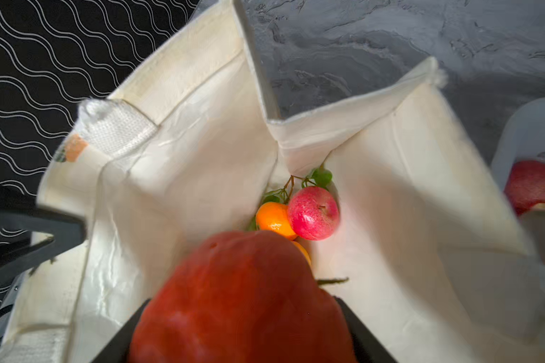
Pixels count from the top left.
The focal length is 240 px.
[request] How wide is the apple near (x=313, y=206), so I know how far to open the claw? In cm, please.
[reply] Around 6.3 cm.
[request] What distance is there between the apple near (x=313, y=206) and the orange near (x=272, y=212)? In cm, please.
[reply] Around 5.5 cm.
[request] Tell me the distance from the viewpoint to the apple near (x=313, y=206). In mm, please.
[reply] Around 294 mm.
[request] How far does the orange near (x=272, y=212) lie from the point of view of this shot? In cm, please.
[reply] Around 32.1 cm.
